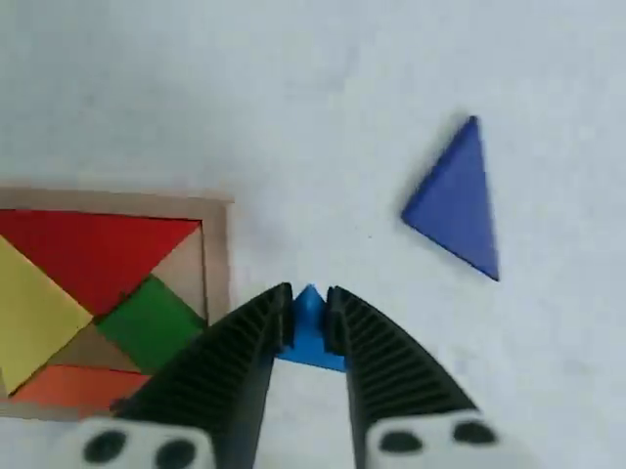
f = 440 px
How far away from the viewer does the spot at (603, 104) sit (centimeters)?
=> approx. 15.9 centimeters
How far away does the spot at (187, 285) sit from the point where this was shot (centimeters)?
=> approx. 19.1 centimeters
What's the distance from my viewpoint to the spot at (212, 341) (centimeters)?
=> approx. 10.2 centimeters
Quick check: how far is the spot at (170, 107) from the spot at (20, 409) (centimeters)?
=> approx. 16.4 centimeters
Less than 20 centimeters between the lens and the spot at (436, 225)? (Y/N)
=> Y
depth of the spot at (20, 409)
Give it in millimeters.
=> approx. 211 millimeters
